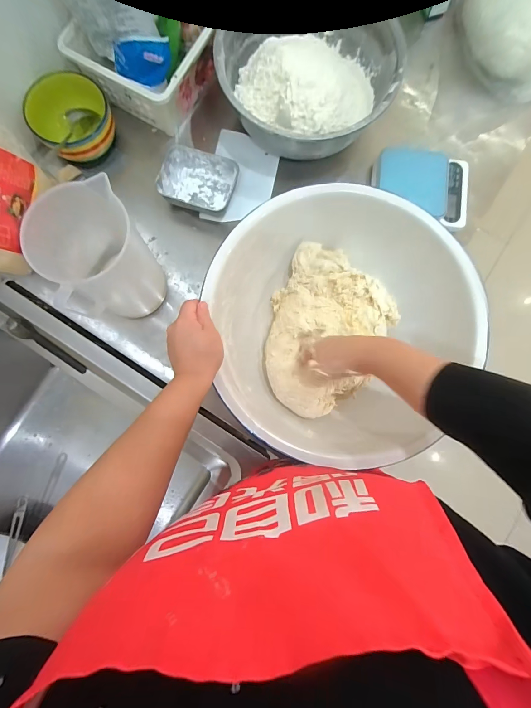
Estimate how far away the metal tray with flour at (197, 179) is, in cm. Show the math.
Endpoints: (159, 169), (233, 192)
True span ≈ 14.4 cm
Apparent span = √((233 - 159)² + (192 - 169)²) = 77 px
Focal length ≈ 310 px
Depth = focal length × true span / apparent span = 310 × 14.4 / 77 = 58.0 cm
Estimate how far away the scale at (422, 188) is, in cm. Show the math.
Endpoints: (371, 167), (466, 221)
True span ≈ 21.1 cm
Apparent span = √((466 - 371)² + (221 - 167)²) = 109 px
Depth = focal length × true span / apparent span = 310 × 21.1 / 109 = 60.0 cm
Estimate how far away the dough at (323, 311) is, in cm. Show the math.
Endpoints: (360, 271), (284, 407)
True span ≈ 25.6 cm
Apparent span = √((360 - 284)² + (407 - 271)²) = 156 px
Depth = focal length × true span / apparent span = 310 × 25.6 / 156 = 50.9 cm
